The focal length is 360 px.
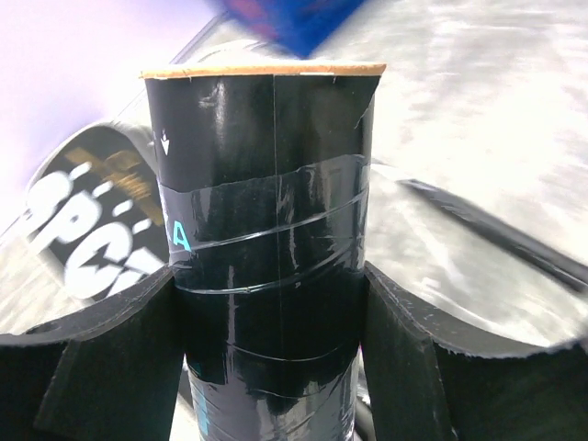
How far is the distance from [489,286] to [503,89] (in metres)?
0.258

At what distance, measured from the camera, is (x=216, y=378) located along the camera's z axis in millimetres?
111

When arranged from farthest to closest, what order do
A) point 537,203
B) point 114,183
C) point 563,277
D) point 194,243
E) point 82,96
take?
1. point 82,96
2. point 114,183
3. point 537,203
4. point 563,277
5. point 194,243

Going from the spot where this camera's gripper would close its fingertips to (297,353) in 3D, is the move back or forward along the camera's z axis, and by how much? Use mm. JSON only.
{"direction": "back", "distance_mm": 44}

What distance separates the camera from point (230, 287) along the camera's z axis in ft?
0.328

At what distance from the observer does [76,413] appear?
6.6 centimetres

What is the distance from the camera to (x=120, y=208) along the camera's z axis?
1.738 feet

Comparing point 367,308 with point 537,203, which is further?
point 537,203

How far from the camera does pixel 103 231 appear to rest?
52.7cm

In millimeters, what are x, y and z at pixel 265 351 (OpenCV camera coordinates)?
(-8, 37, 104)

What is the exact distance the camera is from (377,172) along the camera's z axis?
0.459 m

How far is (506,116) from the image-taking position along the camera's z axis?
1.436 ft

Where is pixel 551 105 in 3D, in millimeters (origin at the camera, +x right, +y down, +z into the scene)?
(310, -141, 426)

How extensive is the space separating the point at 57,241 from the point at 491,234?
60.4 centimetres

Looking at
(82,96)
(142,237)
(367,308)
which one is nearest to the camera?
(367,308)

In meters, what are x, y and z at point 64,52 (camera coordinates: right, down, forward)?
(-0.360, -0.269, 0.562)

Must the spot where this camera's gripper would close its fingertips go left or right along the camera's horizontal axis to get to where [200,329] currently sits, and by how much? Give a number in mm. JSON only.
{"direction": "left", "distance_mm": 22}

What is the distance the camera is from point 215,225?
9.6cm

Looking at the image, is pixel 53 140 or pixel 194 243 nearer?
pixel 194 243

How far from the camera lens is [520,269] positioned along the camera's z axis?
367mm

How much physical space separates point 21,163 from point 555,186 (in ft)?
2.559

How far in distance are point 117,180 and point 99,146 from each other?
9.2 centimetres

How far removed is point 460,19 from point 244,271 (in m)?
0.581

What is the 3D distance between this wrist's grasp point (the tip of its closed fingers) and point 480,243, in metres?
0.318

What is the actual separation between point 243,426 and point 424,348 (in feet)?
0.232

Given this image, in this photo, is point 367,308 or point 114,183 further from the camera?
point 114,183

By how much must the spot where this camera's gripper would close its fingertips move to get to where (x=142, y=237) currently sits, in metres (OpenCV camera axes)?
(-0.200, 0.002, 0.343)
